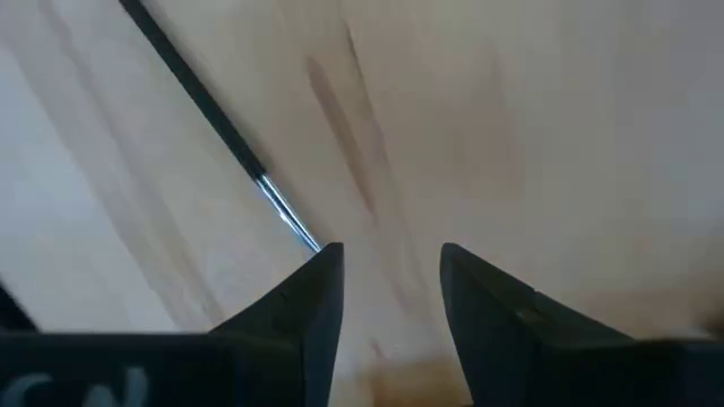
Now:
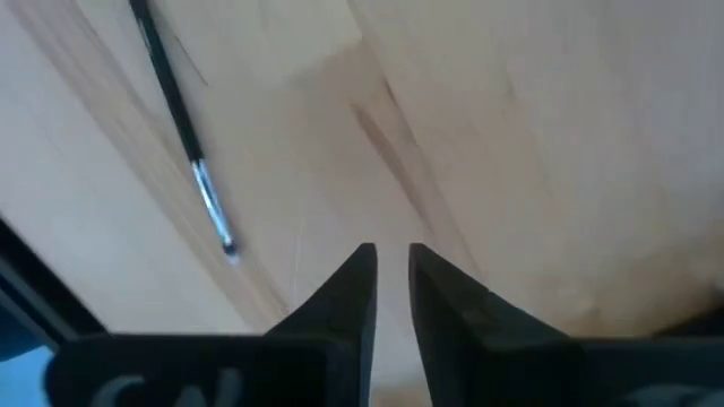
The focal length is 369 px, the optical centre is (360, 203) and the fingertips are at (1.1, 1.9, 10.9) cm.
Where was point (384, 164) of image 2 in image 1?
[334, 136]
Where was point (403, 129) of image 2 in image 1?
[361, 99]
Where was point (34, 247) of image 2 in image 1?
out of view
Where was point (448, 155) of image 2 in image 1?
[406, 140]
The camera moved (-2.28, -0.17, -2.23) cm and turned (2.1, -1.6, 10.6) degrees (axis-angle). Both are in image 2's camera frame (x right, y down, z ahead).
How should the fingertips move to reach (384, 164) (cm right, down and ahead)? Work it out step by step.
Same point in image 1: (334, 136)
Lens distortion: small
Without the rotation = (334, 136) rotated by (-2.1, 1.6, -10.6) degrees = (334, 155)
Parallax in x = 334 - 384 = -50 px
Pixels from centre = 334 - 360 = -26 px
Depth = (focal length * move right - pixels from centre * move ahead) / parallax = (369 * (-2.28) - (-26) * (-2.23)) / (-50) = (-841.32 - 57.98) / (-50) = -899.3 / (-50) = 18.0 cm
Right of the camera = (x - centre x) * depth / focal length = (384 - 360) * 18.0 / 369 = 1.2 cm
Down from the camera = (y - centre y) * depth / focal length = (164 - 203) * 18.0 / 369 = -1.9 cm
Offset = (right, down, depth) - fingertips = (1.2, -1.9, 18.0) - (1.1, 1.9, 10.9) = (0.1, -3.8, 7.1) cm
Between the fingers? no
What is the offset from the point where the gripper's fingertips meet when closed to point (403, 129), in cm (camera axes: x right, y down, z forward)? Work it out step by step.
Same point in image 1: (361, 99)
Lens distortion: small
Without the rotation = (361, 99) rotated by (-2.1, 1.6, -10.6) degrees = (353, 114)
Parallax in x = 353 - 403 = -50 px
Pixels from centre = 353 - 360 = -7 px
Depth = (focal length * move right - pixels from centre * move ahead) / parallax = (369 * (-2.28) - (-7) * (-2.23)) / (-50) = (-841.32 - 15.61) / (-50) = -856.93 / (-50) = 17.1 cm
Right of the camera = (x - centre x) * depth / focal length = (403 - 360) * 17.1 / 369 = 2.0 cm
Down from the camera = (y - centre y) * depth / focal length = (129 - 203) * 17.1 / 369 = -3.4 cm
Offset = (right, down, depth) - fingertips = (2.0, -3.4, 17.1) - (1.1, 1.9, 10.9) = (0.9, -5.3, 6.2) cm
Between the fingers? no
